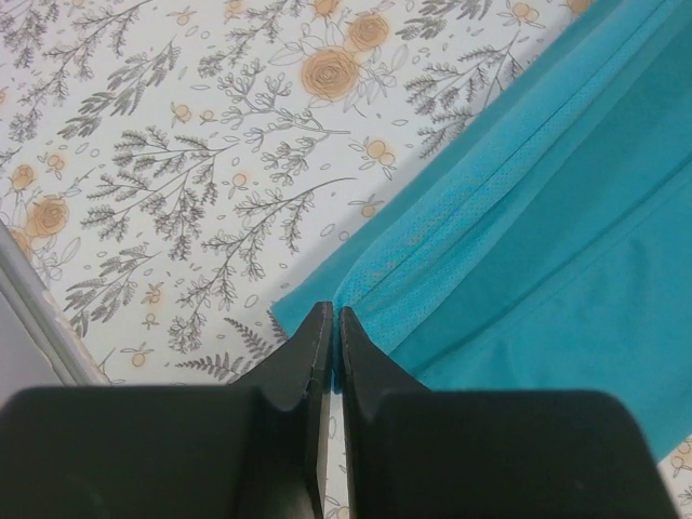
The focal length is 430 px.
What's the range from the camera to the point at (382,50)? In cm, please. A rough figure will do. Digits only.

29

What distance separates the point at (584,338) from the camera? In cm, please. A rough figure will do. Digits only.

24

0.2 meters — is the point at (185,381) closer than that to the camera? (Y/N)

N.

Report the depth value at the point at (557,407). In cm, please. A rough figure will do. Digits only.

3

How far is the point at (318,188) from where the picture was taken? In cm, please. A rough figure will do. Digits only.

28

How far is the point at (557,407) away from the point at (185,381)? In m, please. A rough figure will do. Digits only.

0.27

